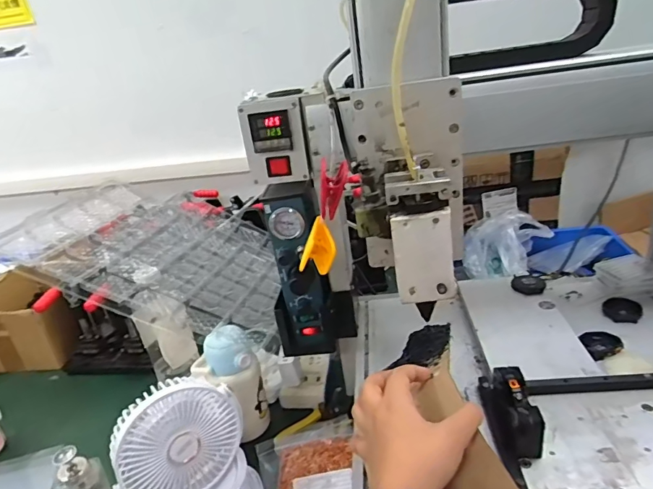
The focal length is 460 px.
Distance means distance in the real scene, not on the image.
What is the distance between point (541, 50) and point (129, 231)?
69.7cm

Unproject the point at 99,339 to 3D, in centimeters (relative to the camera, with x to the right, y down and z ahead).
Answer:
(-46.3, 19.5, 93.7)

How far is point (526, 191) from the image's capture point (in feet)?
3.281

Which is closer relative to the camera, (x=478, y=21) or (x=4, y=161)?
(x=478, y=21)

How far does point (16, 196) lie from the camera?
1323mm

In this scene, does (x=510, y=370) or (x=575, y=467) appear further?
(x=510, y=370)

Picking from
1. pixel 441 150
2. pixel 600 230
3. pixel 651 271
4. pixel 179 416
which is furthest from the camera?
pixel 600 230

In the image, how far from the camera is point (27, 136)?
127.0 cm

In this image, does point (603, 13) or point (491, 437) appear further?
point (603, 13)

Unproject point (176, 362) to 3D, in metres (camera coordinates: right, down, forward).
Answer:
(-0.262, 0.207, 0.800)

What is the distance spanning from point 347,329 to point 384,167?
282mm

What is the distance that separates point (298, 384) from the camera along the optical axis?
765mm

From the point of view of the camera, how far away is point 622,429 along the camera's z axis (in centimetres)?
41.3

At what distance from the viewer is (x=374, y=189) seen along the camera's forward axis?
46.1 cm

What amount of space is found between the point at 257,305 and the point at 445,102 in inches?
17.90

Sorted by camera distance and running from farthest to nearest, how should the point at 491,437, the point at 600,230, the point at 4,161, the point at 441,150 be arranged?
the point at 4,161, the point at 600,230, the point at 441,150, the point at 491,437

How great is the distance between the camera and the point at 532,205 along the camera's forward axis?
100.2cm

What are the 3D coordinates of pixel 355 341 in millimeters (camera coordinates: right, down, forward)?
(44, 147, 685)

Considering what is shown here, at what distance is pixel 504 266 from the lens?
966 millimetres

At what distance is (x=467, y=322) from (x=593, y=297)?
18.4 cm

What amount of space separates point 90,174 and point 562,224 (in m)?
1.257

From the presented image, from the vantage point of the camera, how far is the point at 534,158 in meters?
0.921

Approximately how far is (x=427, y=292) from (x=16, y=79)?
4.112ft
